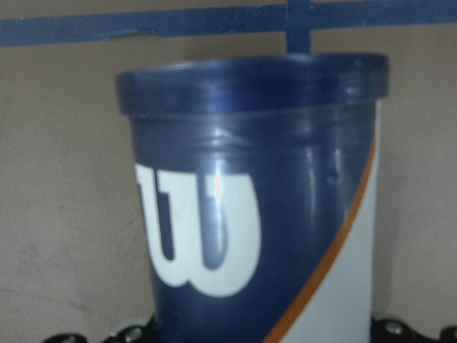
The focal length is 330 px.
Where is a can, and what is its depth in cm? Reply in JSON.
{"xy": [255, 148], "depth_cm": 9.6}
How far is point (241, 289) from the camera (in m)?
0.103
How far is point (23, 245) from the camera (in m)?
0.152
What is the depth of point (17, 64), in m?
0.131
